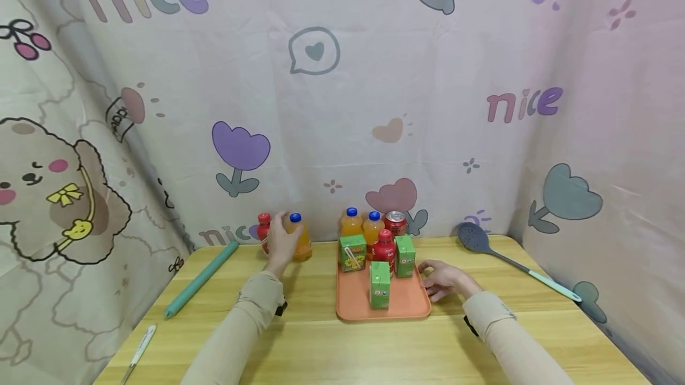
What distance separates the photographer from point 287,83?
53.6cm

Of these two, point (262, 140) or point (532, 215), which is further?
point (532, 215)

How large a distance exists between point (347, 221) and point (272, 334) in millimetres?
336

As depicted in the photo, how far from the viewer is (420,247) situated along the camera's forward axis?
78.1 cm

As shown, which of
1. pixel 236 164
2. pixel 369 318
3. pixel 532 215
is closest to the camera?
pixel 369 318

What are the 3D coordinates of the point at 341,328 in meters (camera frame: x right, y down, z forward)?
(-0.017, 0.326, 0.532)

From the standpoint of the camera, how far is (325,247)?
795 mm

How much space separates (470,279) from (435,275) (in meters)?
0.084

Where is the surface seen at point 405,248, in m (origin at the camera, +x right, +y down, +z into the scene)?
(0.137, 0.156, 0.607)

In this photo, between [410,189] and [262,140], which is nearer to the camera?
[262,140]

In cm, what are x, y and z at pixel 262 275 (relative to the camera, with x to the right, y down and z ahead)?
(-16.9, 18.3, 48.3)

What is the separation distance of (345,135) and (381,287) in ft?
1.296

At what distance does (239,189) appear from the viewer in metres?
0.681

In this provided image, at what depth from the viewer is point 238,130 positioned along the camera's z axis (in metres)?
0.589

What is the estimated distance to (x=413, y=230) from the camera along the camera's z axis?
789mm

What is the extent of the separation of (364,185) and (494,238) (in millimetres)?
467

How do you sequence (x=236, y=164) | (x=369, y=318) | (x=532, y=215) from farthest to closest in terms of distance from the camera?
1. (x=532, y=215)
2. (x=236, y=164)
3. (x=369, y=318)

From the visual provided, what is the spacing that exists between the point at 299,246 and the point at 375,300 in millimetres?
258

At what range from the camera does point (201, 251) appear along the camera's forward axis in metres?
0.771

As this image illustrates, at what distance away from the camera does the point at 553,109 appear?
1.998ft

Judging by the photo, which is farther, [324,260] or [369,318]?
[324,260]

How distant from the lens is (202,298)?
595mm

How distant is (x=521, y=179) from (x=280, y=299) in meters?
0.716
